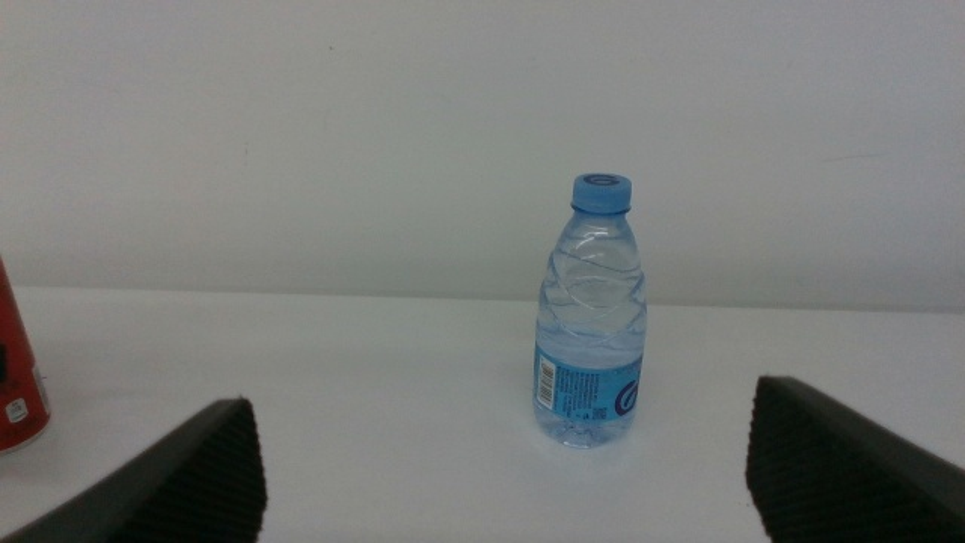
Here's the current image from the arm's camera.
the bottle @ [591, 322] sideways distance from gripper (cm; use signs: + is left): -5.4
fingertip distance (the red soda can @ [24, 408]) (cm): 40.8
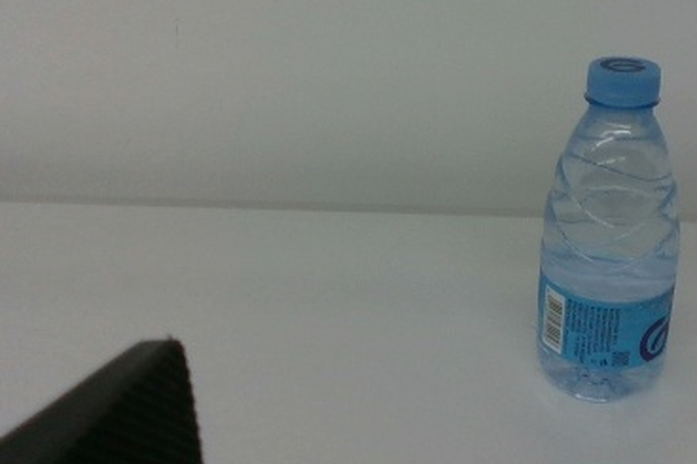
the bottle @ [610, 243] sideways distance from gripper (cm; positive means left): -5.4
